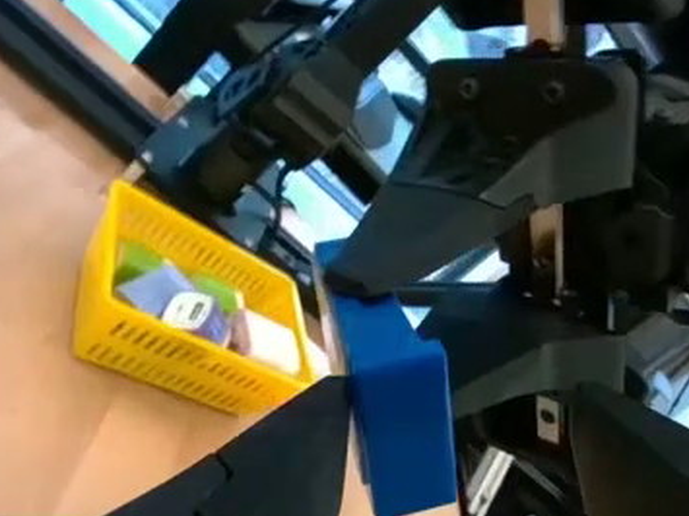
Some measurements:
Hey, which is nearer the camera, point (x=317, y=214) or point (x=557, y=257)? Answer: point (x=557, y=257)
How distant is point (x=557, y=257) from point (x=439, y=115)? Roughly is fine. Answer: 53 mm
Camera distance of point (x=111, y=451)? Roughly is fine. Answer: 340 mm
